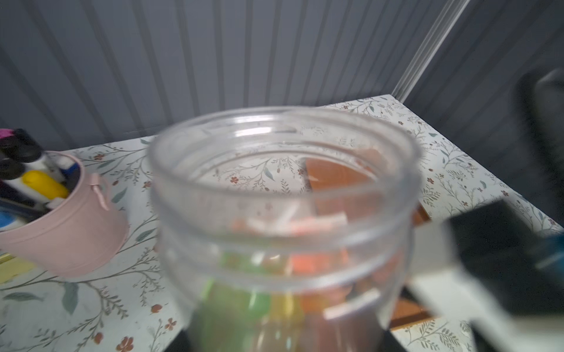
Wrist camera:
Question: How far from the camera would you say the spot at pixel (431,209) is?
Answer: 42.0 centimeters.

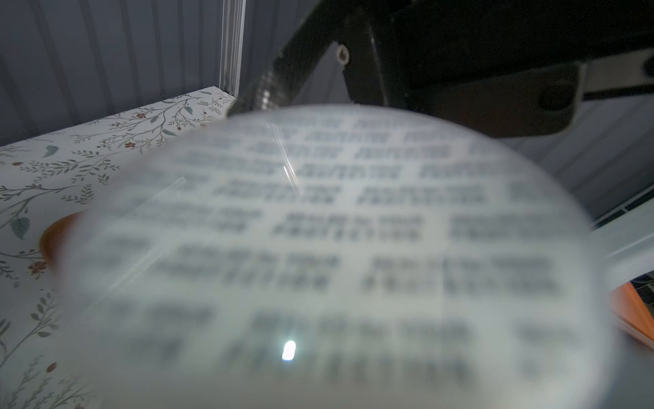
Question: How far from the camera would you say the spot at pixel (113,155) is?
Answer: 37.5 centimeters.

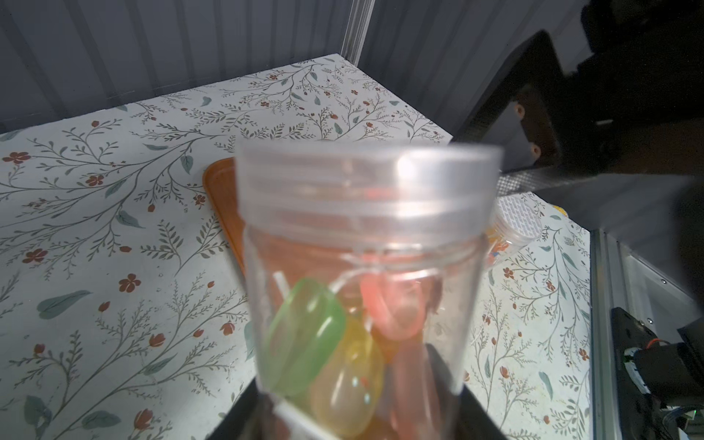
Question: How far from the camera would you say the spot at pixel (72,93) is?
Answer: 31.1 centimeters.

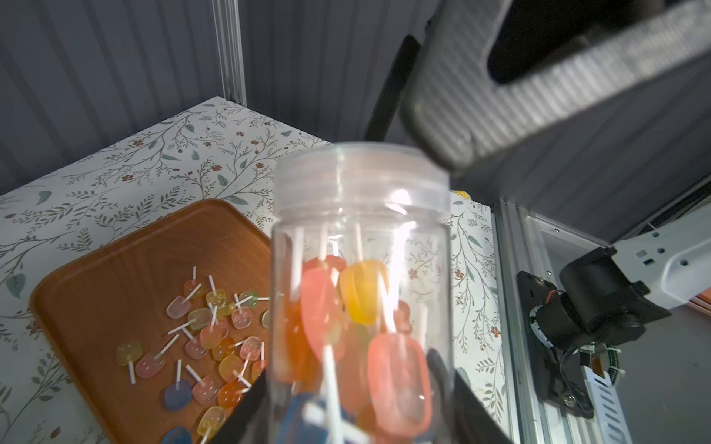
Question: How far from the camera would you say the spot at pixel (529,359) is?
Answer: 35.2 centimeters.

